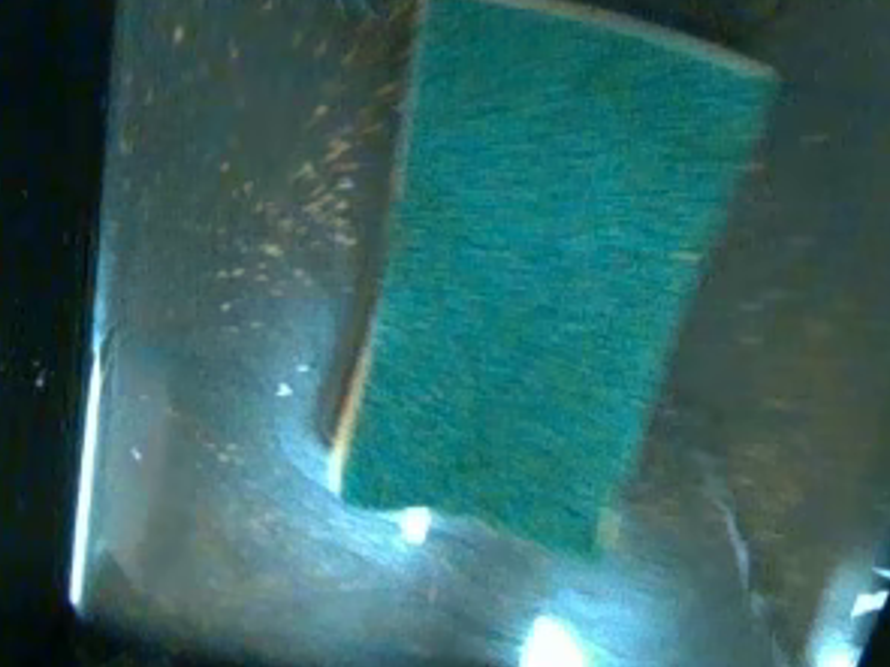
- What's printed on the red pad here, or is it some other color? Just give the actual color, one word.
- Green
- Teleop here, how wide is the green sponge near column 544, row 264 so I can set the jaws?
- roughly 4.9 cm
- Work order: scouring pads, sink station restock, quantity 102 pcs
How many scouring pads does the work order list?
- The work order lists 102 pcs.
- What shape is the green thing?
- It's roughly a rectangle.
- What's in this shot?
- A blurry close-up of a flat, green, roughly rectangular piece on a shiny grayish surface with bright light reflections and small specks.
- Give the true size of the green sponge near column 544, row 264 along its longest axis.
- Looks like 8.7 cm.
